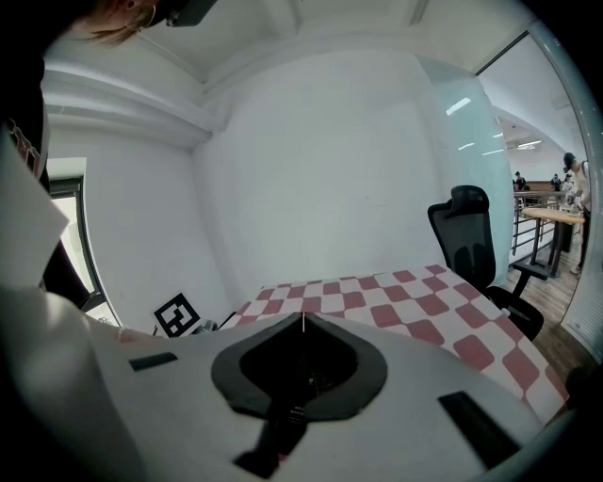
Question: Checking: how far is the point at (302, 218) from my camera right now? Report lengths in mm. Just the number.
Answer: 1016

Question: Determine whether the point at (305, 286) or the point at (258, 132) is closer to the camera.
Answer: point at (305, 286)

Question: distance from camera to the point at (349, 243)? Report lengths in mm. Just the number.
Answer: 1005

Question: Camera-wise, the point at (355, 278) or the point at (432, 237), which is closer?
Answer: point at (355, 278)

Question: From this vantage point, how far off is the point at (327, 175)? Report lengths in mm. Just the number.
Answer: 901

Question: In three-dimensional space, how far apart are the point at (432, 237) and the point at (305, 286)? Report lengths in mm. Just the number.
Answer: 1043

